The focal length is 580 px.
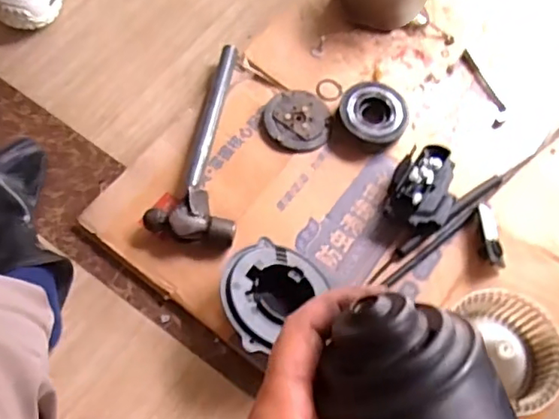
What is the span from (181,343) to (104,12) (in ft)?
1.913

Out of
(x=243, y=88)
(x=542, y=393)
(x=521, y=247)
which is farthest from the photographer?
(x=243, y=88)

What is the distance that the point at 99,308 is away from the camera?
757 mm

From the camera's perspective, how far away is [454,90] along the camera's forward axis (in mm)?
958

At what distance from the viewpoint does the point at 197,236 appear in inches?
30.07

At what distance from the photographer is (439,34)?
0.999 metres

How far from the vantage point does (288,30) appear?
0.973 metres

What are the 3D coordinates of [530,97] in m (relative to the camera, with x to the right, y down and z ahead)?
(0.405, -0.182, 0.959)

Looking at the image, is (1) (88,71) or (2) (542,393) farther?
(1) (88,71)

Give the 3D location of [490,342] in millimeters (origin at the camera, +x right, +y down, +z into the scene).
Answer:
(248, 157, 698)

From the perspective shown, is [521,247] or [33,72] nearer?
[521,247]

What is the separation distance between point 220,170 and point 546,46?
639 millimetres

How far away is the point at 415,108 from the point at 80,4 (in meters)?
0.589

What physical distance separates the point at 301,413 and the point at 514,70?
0.916 m

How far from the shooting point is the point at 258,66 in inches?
36.83

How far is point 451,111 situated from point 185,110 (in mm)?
421

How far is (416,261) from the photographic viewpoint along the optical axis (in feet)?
2.684

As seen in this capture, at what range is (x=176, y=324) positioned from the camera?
0.755 metres

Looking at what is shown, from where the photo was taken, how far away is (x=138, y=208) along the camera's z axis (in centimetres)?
79.4

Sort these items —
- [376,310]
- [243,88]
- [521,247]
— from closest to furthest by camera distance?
[376,310] < [521,247] < [243,88]

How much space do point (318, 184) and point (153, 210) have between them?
245 mm

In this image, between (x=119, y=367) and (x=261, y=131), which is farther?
(x=261, y=131)

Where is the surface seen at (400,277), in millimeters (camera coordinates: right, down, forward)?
(166, 94, 809)
